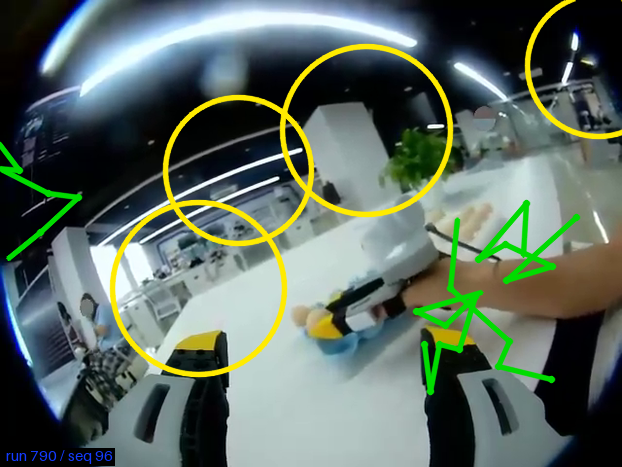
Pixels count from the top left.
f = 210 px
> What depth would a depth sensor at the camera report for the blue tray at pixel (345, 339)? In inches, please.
9.9 in
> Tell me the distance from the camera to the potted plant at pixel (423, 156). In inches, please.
28.3 in
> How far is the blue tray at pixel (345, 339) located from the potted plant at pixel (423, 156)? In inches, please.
29.8 in
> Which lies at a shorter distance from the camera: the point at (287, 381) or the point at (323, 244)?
The point at (287, 381)
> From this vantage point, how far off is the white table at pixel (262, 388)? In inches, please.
9.0 in
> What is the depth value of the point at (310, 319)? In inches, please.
10.7 in
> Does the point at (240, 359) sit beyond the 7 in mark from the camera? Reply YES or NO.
YES
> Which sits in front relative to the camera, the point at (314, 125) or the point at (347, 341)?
The point at (347, 341)
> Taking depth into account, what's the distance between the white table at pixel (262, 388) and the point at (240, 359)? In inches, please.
4.3 in
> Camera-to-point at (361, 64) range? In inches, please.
99.1 in
